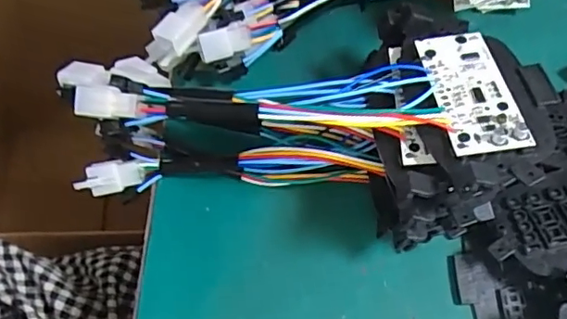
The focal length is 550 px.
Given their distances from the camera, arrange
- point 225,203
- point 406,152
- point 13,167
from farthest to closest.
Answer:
point 13,167
point 225,203
point 406,152

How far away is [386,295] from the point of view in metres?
0.300

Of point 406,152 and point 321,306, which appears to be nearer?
point 406,152

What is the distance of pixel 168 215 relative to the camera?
32.3cm

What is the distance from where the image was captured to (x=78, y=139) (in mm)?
1117

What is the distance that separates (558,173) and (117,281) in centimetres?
34.2

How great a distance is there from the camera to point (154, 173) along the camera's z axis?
0.328m

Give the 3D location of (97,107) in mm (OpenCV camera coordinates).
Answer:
(-92, -26, 279)

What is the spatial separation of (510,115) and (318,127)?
0.104 meters

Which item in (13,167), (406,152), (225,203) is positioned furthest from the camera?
(13,167)

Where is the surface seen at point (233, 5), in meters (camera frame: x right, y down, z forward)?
(-0.031, -0.097, 0.354)

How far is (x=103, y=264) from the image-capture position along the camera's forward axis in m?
0.475

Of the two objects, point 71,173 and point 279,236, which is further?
point 71,173

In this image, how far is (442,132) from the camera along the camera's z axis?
0.247 m

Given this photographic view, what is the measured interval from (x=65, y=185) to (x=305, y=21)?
2.996 feet

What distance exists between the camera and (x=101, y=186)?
0.331 m

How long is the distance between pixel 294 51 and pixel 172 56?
0.089 metres

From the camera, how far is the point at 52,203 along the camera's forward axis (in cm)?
115.9

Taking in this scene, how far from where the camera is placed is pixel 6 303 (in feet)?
1.388

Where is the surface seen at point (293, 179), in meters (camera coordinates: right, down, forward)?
(0.006, 0.012, 0.328)

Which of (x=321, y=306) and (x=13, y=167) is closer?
(x=321, y=306)

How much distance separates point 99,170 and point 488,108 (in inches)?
8.61

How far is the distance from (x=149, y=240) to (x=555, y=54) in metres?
0.293
